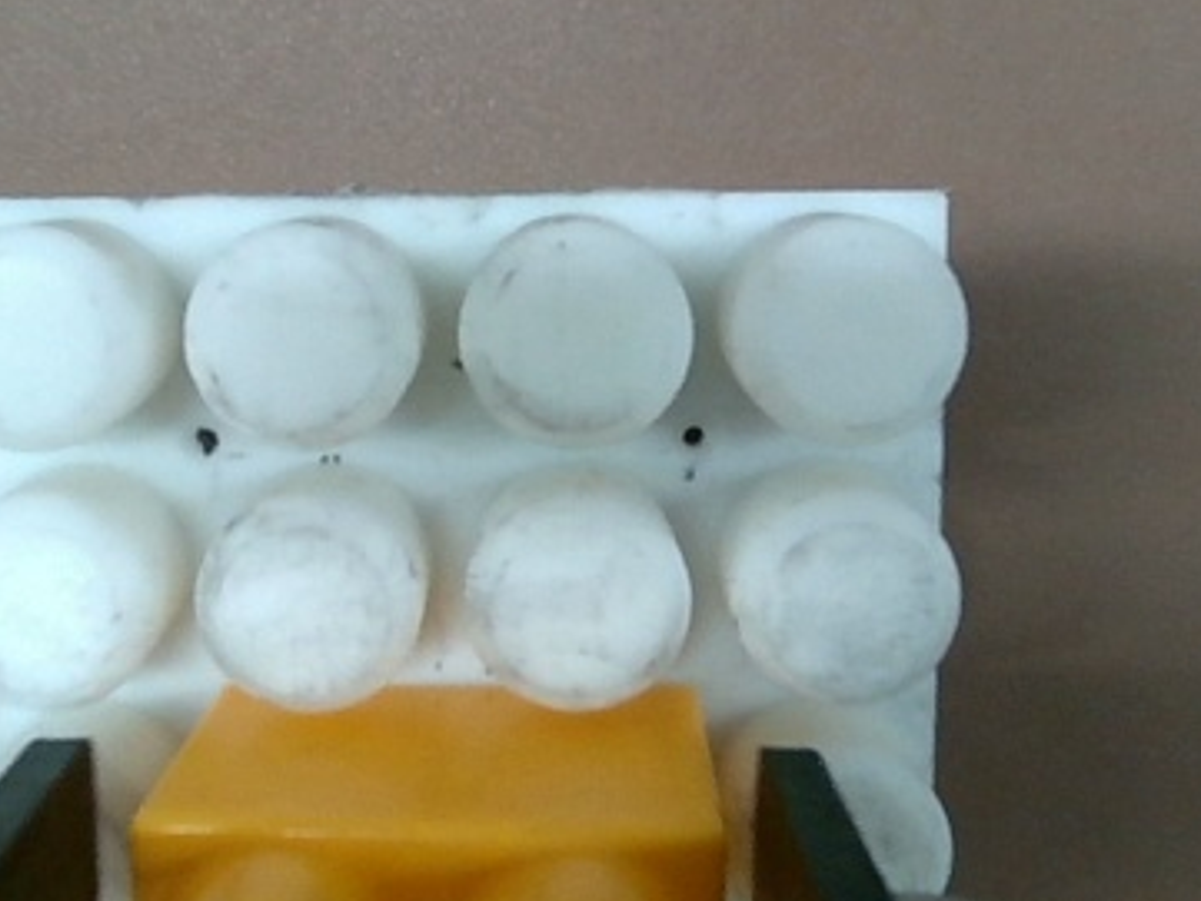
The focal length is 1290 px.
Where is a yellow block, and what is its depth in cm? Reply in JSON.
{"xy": [430, 886], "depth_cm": 13.8}
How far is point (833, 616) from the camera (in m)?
0.158
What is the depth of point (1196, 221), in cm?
17.1
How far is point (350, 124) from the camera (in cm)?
17.1
